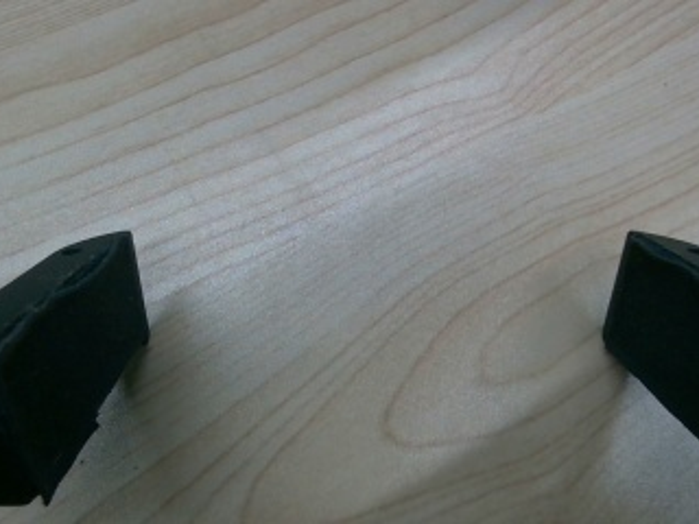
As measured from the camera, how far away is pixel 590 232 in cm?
12.1

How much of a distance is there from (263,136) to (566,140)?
0.272 feet

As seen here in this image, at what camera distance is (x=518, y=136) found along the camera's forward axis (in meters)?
0.13

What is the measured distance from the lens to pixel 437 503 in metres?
0.10

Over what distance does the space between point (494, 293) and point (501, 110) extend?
5.4cm

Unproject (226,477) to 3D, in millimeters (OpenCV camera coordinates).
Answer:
(-26, 45, 98)

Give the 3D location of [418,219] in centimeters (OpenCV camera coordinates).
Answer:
(1.7, -1.1, 12.0)

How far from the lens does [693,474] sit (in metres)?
0.10

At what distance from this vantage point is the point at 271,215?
11.9cm

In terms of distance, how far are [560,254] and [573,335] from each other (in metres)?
0.02

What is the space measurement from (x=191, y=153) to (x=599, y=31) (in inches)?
5.02

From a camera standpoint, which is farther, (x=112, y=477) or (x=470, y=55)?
(x=470, y=55)

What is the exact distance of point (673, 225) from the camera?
0.12m

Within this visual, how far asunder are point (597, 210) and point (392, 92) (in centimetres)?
6.4

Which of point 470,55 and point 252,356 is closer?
point 252,356

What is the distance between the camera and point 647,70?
0.460 ft

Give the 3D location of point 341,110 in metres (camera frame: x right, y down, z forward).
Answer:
(-0.002, -0.042, 0.131)

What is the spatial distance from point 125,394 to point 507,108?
122 mm

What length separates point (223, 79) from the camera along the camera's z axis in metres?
0.13

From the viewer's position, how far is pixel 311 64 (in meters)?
0.14

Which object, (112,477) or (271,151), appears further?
(271,151)
